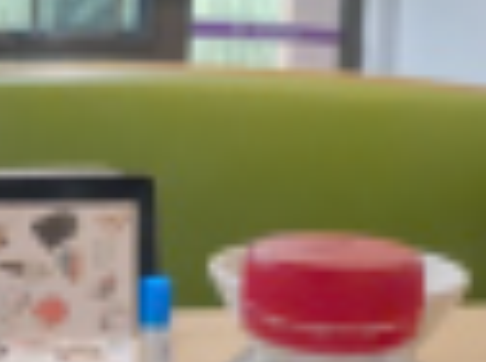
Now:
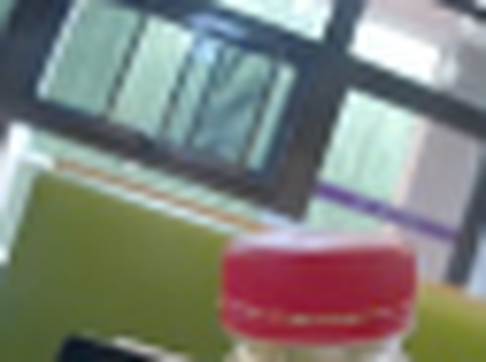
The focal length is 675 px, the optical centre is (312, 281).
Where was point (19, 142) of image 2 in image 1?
out of view
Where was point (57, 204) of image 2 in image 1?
out of view
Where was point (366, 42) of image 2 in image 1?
out of view
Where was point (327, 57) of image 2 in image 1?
out of view
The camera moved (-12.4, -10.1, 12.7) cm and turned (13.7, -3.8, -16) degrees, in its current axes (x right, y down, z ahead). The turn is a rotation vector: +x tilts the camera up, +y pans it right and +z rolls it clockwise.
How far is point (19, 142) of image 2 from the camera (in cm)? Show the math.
In image 1: out of view, so can't triangulate
Depth ≈ 271.7 cm
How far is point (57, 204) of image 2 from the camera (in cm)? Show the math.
In image 1: out of view, so can't triangulate
Depth ≈ 106.9 cm
